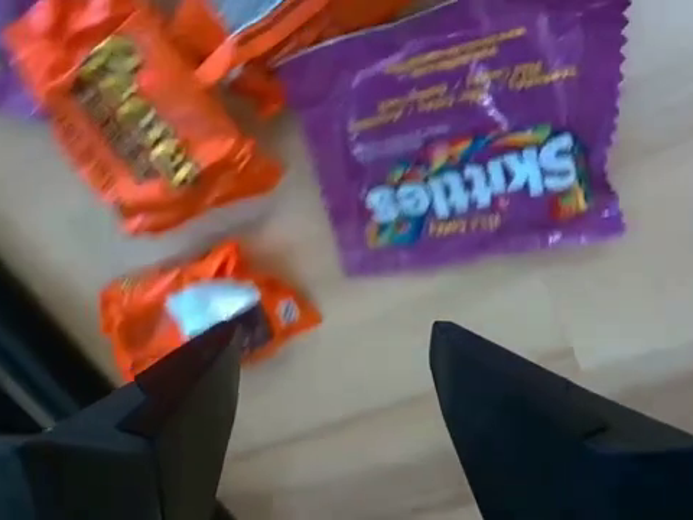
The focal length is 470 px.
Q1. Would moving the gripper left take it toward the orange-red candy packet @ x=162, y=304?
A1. Yes.

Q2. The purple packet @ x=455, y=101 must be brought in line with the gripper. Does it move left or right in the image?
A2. left

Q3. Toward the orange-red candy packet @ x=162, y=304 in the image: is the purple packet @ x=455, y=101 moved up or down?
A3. down

